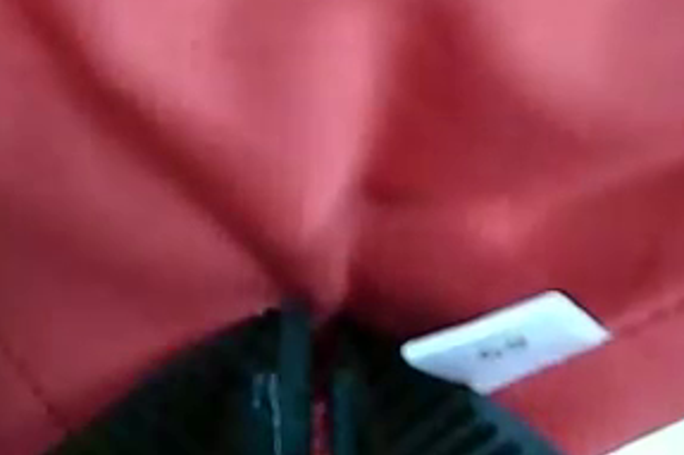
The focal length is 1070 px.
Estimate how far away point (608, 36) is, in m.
0.117
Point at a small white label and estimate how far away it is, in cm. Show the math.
Pixel: (487, 353)
Edges: (429, 373), (589, 317)
Size in pixels = sqrt((589 - 429)**2 + (373 - 317)**2) = 170 px
True size ~ 1.9 cm
Distance = focal length * true size / size in pixels = 1070 * 1.9 / 170 = 12.0 cm
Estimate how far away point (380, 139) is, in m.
0.125
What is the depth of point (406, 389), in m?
0.115
